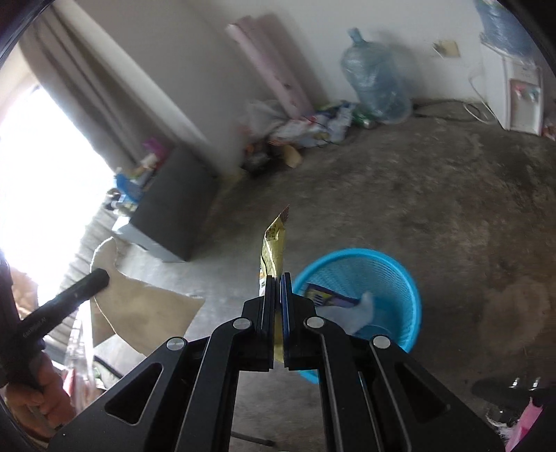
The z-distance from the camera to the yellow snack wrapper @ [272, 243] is 13.3 cm.
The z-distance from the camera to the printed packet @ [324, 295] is 41.7 cm.
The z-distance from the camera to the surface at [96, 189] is 168.3 cm.
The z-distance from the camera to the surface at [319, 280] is 41.3 cm.
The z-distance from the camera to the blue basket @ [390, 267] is 32.8 cm.
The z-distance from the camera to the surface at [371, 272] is 39.1 cm.
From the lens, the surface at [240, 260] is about 86.7 cm away.
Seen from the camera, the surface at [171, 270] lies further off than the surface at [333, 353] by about 108.6 cm.
